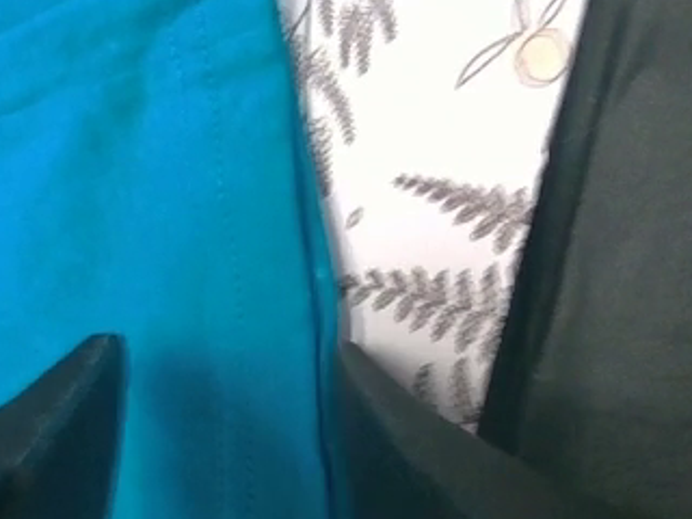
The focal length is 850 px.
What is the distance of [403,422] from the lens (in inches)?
4.13

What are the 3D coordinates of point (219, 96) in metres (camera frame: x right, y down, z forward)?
(-0.023, -0.029, 0.151)

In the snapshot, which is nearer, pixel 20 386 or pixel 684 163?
pixel 684 163

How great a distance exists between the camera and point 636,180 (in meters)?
0.143

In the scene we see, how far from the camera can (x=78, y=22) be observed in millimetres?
155

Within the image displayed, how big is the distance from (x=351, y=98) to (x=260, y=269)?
0.034 meters

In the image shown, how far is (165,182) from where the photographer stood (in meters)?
0.154

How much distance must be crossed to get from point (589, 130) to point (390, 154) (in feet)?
0.106

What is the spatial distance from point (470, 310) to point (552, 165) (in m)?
0.028

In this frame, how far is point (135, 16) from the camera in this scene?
15.3 cm

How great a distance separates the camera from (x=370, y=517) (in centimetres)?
11.4

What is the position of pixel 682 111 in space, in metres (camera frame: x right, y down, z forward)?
(0.052, -0.023, 0.141)

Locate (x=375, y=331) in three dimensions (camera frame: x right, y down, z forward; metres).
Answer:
(0.005, 0.013, 0.153)

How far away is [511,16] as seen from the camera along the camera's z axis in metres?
0.145

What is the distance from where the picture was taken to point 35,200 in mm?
160

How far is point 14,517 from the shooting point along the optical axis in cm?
8.0

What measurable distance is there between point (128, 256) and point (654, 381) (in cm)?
9.3

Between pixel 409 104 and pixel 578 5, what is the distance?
3.1 cm

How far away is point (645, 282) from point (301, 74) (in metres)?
0.067
